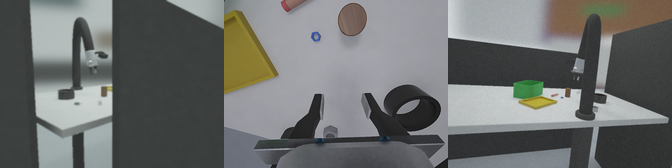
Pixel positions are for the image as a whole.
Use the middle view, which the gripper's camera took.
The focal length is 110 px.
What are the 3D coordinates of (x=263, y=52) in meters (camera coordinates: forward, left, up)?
(0.220, 0.149, 0.065)

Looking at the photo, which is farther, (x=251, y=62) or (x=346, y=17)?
(x=251, y=62)

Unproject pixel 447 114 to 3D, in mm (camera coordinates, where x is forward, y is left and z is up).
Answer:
(267, -280, -78)

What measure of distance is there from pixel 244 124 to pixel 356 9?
16.44 inches

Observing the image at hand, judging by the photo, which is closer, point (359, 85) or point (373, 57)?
point (373, 57)

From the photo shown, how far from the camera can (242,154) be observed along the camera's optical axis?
1.738 metres

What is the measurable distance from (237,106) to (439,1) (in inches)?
19.60

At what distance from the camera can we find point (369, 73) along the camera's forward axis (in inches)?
9.17

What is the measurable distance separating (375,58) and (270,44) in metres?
0.217

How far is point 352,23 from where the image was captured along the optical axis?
0.465 ft

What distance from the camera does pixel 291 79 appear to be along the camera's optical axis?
24.9cm

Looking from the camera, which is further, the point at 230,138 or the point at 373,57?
the point at 230,138

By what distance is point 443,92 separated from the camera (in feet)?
0.794

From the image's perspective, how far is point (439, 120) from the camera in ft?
0.905

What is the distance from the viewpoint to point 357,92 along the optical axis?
0.255 meters

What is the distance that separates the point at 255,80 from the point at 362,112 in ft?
0.873

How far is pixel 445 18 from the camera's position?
18.4cm
